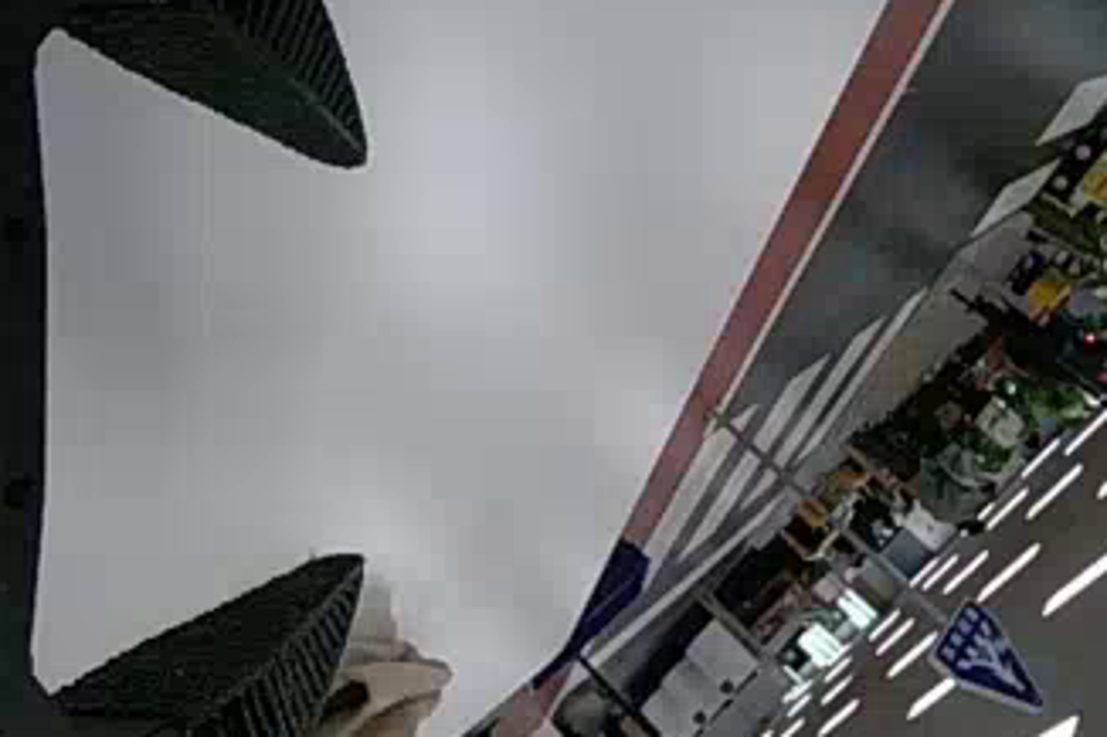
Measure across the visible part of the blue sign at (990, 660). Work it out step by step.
Actual size ≈ 48.0 cm
Endpoints: (945, 630), (1041, 694)
Size in the image = sqrt((1041 - 945)^2 + (694 - 630)^2) = 115 px
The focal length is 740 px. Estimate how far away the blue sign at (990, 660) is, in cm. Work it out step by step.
Depth = focal length * actual size / size in the image = 740 * 48.0 / 115 = 308.9 cm
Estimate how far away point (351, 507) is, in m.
0.394
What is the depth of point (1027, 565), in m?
8.059
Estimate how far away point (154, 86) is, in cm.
19.2
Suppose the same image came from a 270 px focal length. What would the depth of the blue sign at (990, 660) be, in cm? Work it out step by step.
Depth = focal length * actual size / size in the image = 270 * 48.0 / 115 = 112.7 cm
